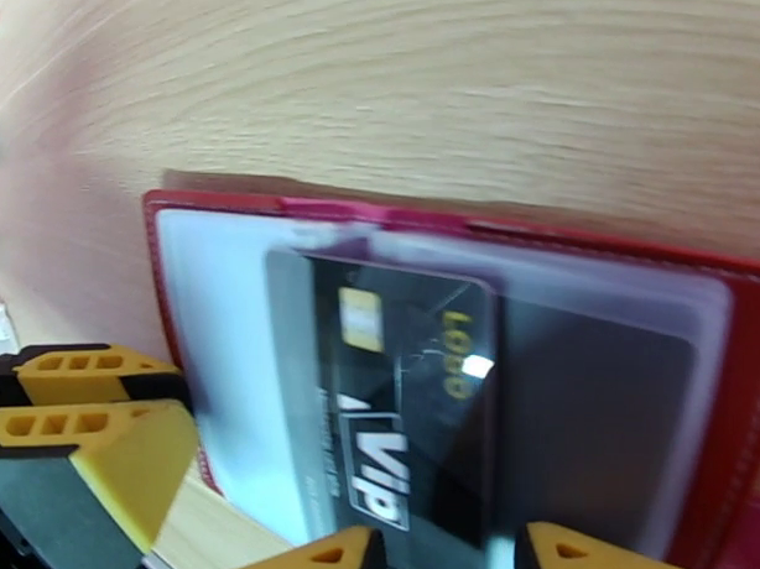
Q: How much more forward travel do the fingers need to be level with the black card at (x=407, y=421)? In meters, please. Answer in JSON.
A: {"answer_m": 0.015}
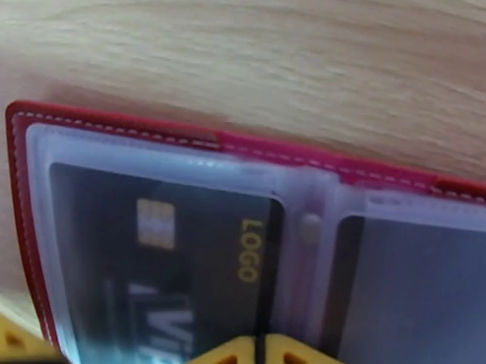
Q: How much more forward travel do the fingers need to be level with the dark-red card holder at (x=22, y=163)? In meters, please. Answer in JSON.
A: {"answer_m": 0.023}
